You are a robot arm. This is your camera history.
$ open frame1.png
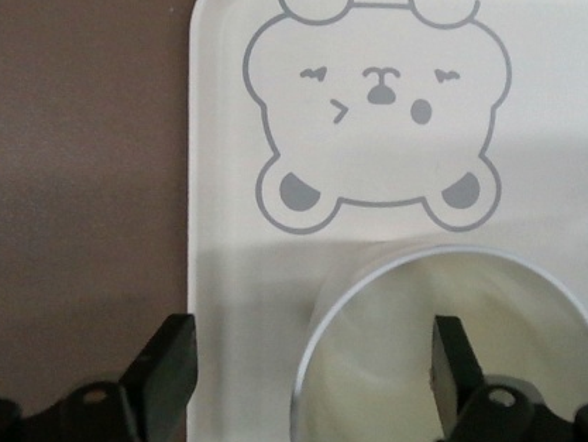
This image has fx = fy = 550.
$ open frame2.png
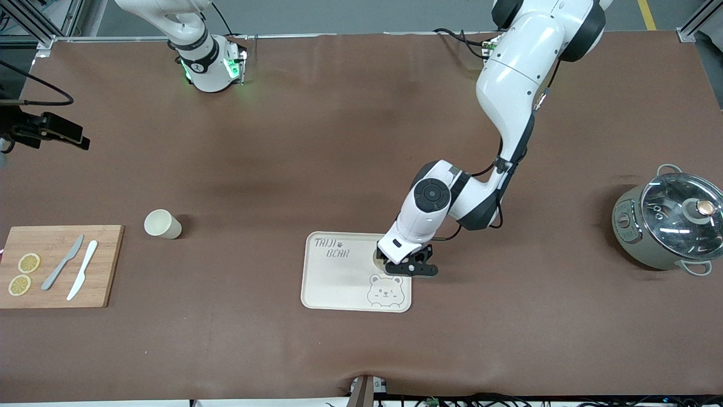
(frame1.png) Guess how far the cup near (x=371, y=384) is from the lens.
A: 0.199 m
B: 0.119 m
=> A
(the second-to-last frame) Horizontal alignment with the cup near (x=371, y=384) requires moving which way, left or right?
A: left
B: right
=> B
